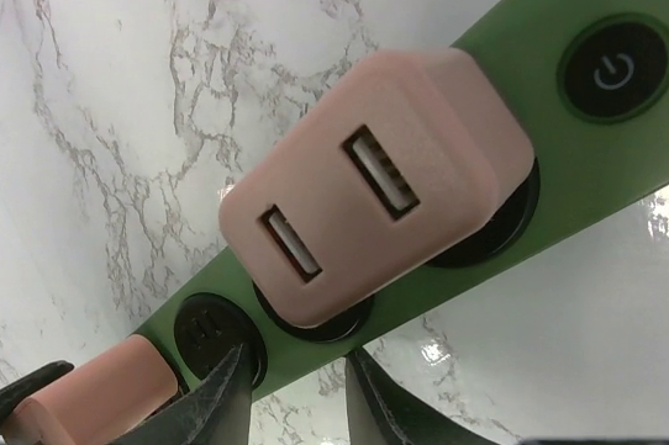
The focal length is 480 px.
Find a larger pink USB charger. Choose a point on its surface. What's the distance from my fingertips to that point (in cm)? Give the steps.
Where the fingertips would meet: pixel (298, 355), depth ~ 14.9 cm
Larger pink USB charger: pixel (375, 181), depth ~ 8.5 cm
Ahead = object depth - fingertip depth = 8.5 - 14.9 = -6.4 cm
Right of the fingertips ~ 1.4 cm
Down from the fingertips ~ -3.9 cm
Distance = sqrt(ahead**2 + right**2 + down**2) = sqrt((-6.4)**2 + 1.4**2 + (-3.9)**2) = 7.6 cm
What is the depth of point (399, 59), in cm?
7.5
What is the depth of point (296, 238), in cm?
9.8
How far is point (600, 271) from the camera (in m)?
0.122
